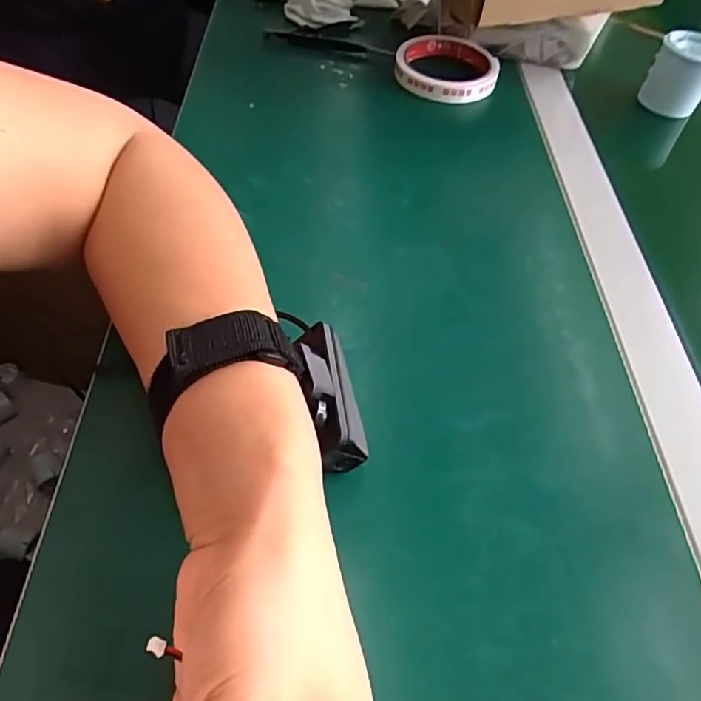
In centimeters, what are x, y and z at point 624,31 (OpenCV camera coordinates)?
(24.8, -28.9, 51.8)

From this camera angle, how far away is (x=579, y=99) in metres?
0.559

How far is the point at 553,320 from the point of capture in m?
0.342

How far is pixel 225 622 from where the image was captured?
15.3cm

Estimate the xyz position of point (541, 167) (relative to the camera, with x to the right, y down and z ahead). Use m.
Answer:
(0.147, -0.140, 0.433)

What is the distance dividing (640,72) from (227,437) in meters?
0.535

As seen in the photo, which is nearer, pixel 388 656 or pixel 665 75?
pixel 388 656

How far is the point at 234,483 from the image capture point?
0.196m

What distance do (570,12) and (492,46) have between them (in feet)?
0.264

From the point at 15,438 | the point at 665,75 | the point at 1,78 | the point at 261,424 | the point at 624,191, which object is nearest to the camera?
the point at 261,424

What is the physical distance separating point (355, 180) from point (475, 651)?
31.9cm

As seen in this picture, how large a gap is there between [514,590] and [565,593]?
0.075 ft

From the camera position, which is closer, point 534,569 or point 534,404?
point 534,569

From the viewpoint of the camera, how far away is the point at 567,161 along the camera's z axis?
0.514 meters

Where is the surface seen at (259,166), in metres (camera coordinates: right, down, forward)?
(-0.068, -0.137, 0.421)

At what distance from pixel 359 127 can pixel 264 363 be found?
31.7cm

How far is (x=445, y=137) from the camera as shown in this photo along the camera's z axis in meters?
0.476

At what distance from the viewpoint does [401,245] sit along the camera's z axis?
381mm

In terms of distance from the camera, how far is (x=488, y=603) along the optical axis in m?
0.239

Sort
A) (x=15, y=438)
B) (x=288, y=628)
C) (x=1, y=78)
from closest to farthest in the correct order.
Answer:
(x=288, y=628), (x=1, y=78), (x=15, y=438)

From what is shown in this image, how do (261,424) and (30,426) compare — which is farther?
(30,426)

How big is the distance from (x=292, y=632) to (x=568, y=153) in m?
0.495

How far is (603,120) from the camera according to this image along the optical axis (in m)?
0.566
